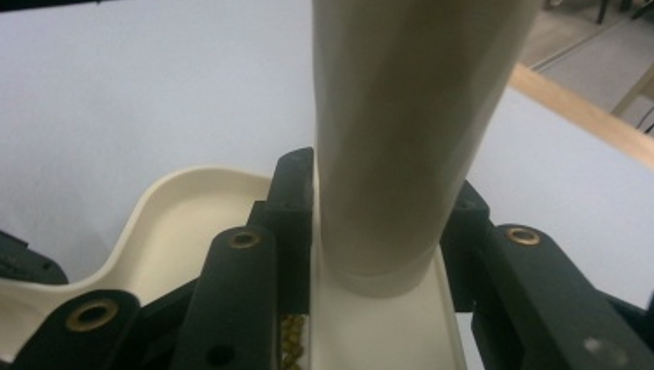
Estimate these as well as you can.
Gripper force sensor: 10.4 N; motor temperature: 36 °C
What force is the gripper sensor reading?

The gripper force sensor reads 10.4 N.

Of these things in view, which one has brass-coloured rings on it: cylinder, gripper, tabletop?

Gripper

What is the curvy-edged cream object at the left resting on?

The curvy-edged cream object is on the white table.

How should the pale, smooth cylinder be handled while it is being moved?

Keep it upright and hold it steadily, without squeezing too hard.

the surface at <532, 201> further than 5 inches from cam
Return a boolean.

true

